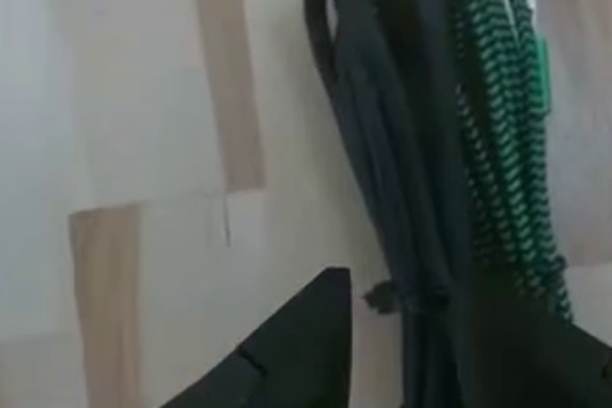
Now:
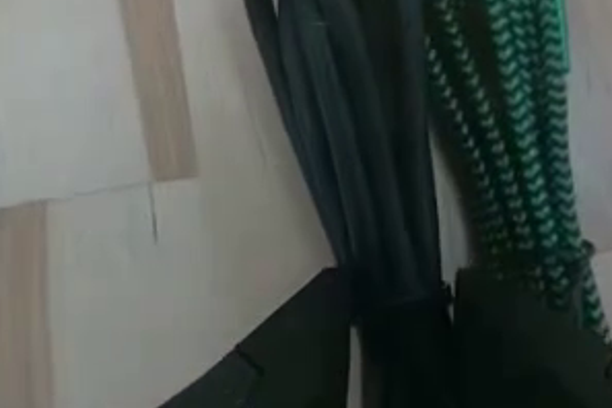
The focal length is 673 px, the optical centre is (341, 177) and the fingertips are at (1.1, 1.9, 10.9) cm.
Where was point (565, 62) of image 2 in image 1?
[546, 108]
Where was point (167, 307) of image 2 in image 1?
[236, 297]
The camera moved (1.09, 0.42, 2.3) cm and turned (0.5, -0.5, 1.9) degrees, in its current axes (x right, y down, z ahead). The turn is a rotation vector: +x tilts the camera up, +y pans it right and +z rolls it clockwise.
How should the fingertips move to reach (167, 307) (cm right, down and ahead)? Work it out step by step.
Match in image 1: (236, 297)
Lens distortion: small
With the camera's turn undone = (236, 297) rotated by (-0.5, 0.5, -1.9) degrees = (246, 306)
Parallax in x = 246 − 167 = 79 px
Pixels from centre = 246 − 341 = -95 px
Depth = (focal length × move right − pixels from centre × move ahead) ÷ parallax = (673 × 1.09 − (-95) × 2.3) ÷ 79 = (733.57 − (-218.5)) ÷ 79 = 952.07 ÷ 79 = 12.1 cm
Right of the camera = (x − centre x) × depth ÷ focal length = (167 − 341) × 12.1 ÷ 673 = -3.1 cm
Down from the camera = (y − centre y) × depth ÷ focal length = (307 − 177) × 12.1 ÷ 673 = 2.3 cm
Offset = (right, down, depth) − fingertips = (-3.1, 2.3, 12.1) − (1.1, 1.9, 10.9) = (-4.2, 0.4, 1.2) cm
Between the fingers? maybe
